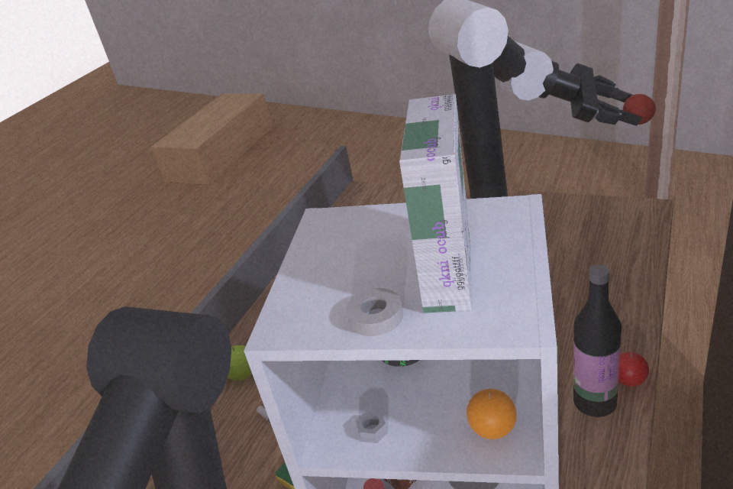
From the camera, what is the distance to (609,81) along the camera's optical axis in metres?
1.351

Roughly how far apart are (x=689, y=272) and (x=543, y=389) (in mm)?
1946

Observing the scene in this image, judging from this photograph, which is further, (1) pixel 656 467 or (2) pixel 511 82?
(1) pixel 656 467

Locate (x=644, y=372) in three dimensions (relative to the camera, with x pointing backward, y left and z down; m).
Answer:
(-1.198, -0.501, 0.231)

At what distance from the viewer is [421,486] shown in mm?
1111

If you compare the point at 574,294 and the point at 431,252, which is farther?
the point at 574,294

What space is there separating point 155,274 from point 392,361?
2.237 m

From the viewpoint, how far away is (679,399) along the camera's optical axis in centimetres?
197.2

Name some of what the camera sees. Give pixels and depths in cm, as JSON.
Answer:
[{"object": "bottle", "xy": [596, 349], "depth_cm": 109.7}, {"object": "box", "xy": [437, 203], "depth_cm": 70.3}]

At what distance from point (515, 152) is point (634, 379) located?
233.4 centimetres

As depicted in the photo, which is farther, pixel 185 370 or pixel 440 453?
pixel 440 453

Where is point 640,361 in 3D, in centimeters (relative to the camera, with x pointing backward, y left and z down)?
(-120.4, -49.8, 21.3)

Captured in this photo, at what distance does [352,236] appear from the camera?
37.76 inches

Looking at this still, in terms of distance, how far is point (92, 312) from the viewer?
2860 millimetres

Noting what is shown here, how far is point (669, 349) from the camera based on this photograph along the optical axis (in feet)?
7.020

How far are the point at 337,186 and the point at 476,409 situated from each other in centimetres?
120.5

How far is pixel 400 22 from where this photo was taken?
11.947 feet

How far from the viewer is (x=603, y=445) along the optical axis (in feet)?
3.731
